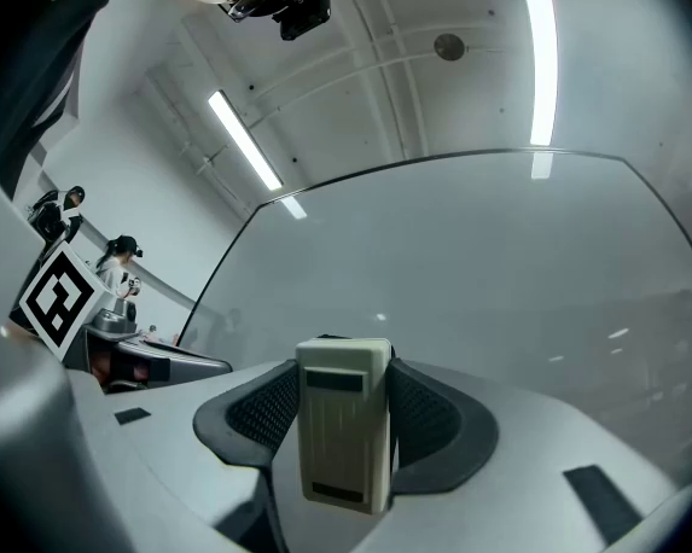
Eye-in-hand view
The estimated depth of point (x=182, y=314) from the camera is 1.98 m.
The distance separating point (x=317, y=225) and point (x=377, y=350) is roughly 0.34 m.
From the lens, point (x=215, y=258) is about 2.33 m away.
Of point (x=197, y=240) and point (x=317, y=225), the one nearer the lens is point (x=317, y=225).
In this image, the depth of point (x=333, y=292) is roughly 0.27 m.
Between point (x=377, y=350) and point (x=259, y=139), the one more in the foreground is point (x=377, y=350).
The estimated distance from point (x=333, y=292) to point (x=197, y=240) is 2.71 m.
